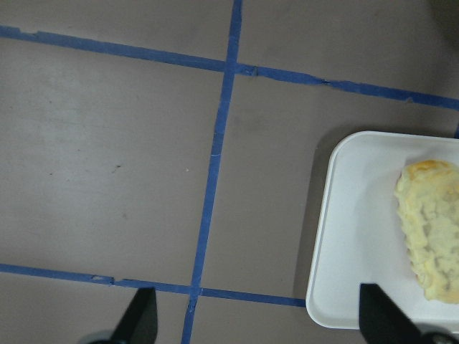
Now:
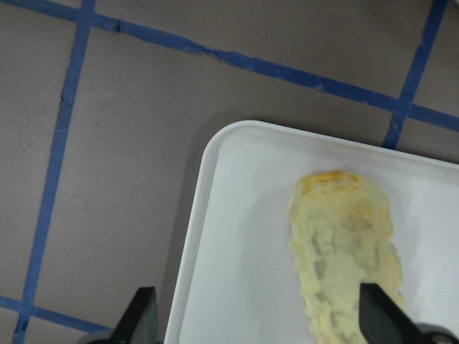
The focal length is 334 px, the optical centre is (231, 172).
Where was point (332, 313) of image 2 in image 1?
[436, 258]
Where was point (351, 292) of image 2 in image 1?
[448, 242]
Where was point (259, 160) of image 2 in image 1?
[367, 157]
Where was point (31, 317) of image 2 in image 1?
[200, 296]
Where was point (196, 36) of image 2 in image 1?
[316, 72]
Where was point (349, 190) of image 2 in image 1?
[444, 174]
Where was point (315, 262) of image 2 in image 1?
[423, 226]
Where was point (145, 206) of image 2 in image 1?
[283, 202]
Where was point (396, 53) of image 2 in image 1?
out of view
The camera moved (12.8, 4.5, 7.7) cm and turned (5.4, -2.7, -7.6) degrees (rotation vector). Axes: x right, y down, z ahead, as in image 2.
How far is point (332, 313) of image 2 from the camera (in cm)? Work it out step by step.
Same point in image 1: (436, 258)
Lens distortion: small
With the camera's turn undone = (436, 258) rotated by (-5.4, 2.7, 7.6) degrees = (449, 325)
Shift in x = 449 - 332 = 117 px
Pixels from centre = 449 - 231 = 218 px
Depth = (focal length * move right - pixels from centre * move ahead) / shift = (334 * 12.8 - 218 * 7.7) / 117 = (4275.2 - 1678.6) / 117 = 2596.6 / 117 = 22.2 cm
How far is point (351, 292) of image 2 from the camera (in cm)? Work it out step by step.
Same point in image 1: (448, 242)
Lens distortion: small
With the camera's turn undone = (448, 242) rotated by (-5.4, 2.7, 7.6) degrees = (464, 310)
Shift in x = 464 - 351 = 113 px
Pixels from centre = 464 - 231 = 233 px
Depth = (focal length * move right - pixels from centre * move ahead) / shift = (334 * 12.8 - 233 * 7.7) / 113 = (4275.2 - 1794.1) / 113 = 2481.1 / 113 = 22.0 cm
